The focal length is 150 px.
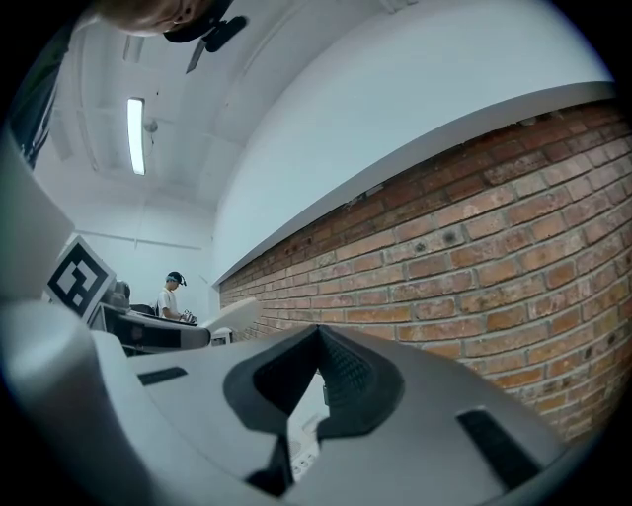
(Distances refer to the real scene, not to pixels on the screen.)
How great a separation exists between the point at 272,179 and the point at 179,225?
2895 millimetres

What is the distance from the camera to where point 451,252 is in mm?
313

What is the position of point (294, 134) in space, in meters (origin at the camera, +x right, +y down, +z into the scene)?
(-0.125, -0.662, 0.705)

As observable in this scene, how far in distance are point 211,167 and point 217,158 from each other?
24.3 centimetres

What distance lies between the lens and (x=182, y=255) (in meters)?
2.258

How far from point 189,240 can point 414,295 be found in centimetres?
347.2

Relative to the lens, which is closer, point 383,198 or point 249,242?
point 383,198

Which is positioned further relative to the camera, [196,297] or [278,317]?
[196,297]

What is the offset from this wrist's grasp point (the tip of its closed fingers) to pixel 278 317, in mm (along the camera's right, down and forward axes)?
(-225, 341, 747)

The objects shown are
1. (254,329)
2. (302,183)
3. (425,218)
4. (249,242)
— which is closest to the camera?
(425,218)

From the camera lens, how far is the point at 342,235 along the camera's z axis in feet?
1.925

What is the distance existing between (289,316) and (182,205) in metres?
3.433

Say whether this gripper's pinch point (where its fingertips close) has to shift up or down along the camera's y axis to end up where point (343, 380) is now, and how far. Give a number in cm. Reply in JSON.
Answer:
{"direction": "down", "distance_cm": 2.4}

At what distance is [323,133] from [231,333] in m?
2.250

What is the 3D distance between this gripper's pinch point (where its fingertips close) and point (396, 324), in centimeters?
41.1

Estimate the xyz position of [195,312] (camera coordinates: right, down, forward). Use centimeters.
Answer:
(-218.3, 106.9, 212.7)

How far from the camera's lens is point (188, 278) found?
2.232 m

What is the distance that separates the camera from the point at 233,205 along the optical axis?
60.79 inches

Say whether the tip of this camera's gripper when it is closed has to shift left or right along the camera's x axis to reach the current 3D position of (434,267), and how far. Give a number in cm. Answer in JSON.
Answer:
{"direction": "right", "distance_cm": 32.3}

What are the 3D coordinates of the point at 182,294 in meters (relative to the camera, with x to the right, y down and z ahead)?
(-2.418, 0.735, 2.089)

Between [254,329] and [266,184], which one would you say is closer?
[266,184]

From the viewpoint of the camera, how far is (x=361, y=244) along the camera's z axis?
20.38 inches

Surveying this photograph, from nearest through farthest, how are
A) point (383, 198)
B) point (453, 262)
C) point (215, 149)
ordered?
point (453, 262), point (383, 198), point (215, 149)

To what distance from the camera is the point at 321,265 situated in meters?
0.651

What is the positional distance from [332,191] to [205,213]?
3.406 meters

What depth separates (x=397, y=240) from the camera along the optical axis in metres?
0.427

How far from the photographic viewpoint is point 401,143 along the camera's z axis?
0.976 feet
